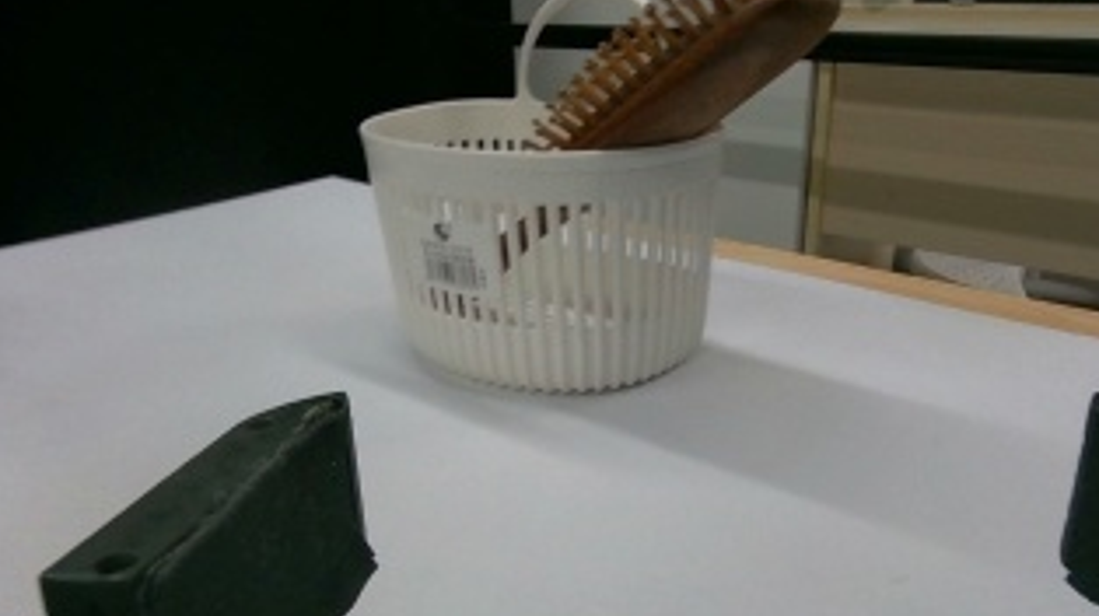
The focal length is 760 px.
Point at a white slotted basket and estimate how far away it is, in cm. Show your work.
Position in the image: (547, 243)
Edge pixels: (384, 229), (720, 160)
Span in pixels = sqrt((720 - 384)^2 + (229 - 160)^2) = 343 px
Actual span ≈ 14.2 cm
Distance from the camera = focal length * actual span / span in pixels = 760 * 14.2 / 343 = 31.5 cm
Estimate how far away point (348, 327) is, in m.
0.385
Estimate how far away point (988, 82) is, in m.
1.254
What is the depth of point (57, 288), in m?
0.440
